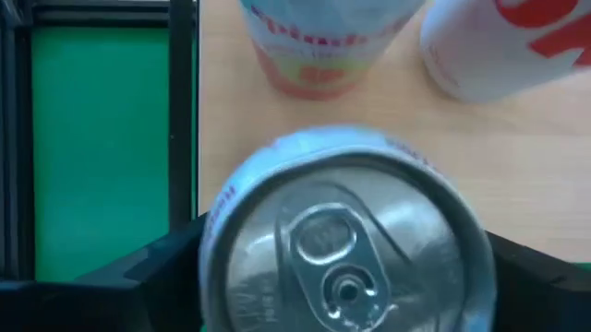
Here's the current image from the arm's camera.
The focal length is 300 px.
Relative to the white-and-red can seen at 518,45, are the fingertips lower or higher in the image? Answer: lower
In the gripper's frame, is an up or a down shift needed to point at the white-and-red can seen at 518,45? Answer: up
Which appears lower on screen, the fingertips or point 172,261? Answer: point 172,261
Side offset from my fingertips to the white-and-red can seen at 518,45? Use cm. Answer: 7.0 to the right
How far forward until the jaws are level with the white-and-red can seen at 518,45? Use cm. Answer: 2.0
